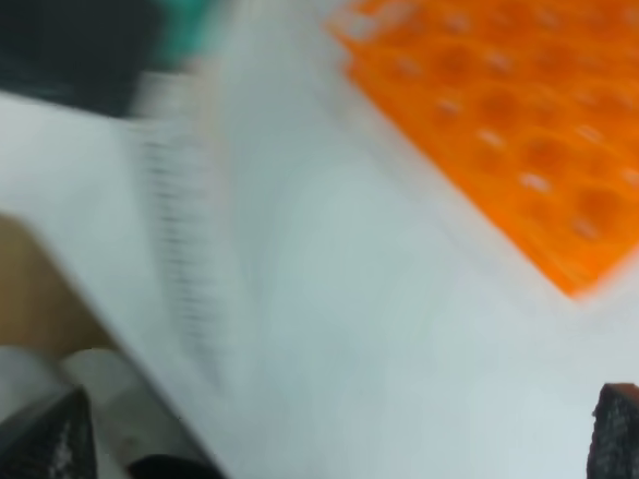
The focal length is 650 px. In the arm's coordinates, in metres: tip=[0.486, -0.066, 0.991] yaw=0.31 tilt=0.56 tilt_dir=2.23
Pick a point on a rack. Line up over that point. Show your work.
Rack: at (515, 121)
Going straight down, the gripper lands at: (421, 376)
Offset right in the picture: about 0.054 m
Offset up in the picture: about 0.135 m
Picture right, in the arm's axes = (cos(yaw), sin(yaw)) = (cos(0.31), sin(0.31)) = (0.952, 0.305)
Picture up, in the arm's axes = (-sin(yaw), cos(yaw)) = (-0.305, 0.952)
Move = offset right * picture right + offset up * picture up = 0.054 * (0.952, 0.305) + 0.135 * (-0.305, 0.952) = (0.010, 0.145) m
Goal = tip + move = (0.486, -0.066) + (0.010, 0.145) = (0.496, 0.079) m
Length of the move = sqrt(0.010^2 + 0.145^2) = 0.145 m
Already lined up (within 0.02 m)? 0.145 >= 0.02, so no
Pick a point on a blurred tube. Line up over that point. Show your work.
Blurred tube: at (188, 252)
Going straight down, the gripper lands at: (421, 376)
Offset right in the picture: about -0.138 m
Offset up in the picture: about 0.076 m
Picture right, in the arm's axes = (cos(yaw), sin(yaw)) = (cos(0.31), sin(0.31)) = (0.952, 0.305)
Picture up, in the arm's axes = (-sin(yaw), cos(yaw)) = (-0.305, 0.952)
Move = offset right * picture right + offset up * picture up = -0.138 * (0.952, 0.305) + 0.076 * (-0.305, 0.952) = (-0.155, 0.030) m
Goal = tip + move = (0.486, -0.066) + (-0.155, 0.030) = (0.331, -0.036) m
Length of the move = sqrt((-0.155)^2 + 0.030^2) = 0.158 m
Already lined up (within 0.02 m)? 0.158 >= 0.02, so no
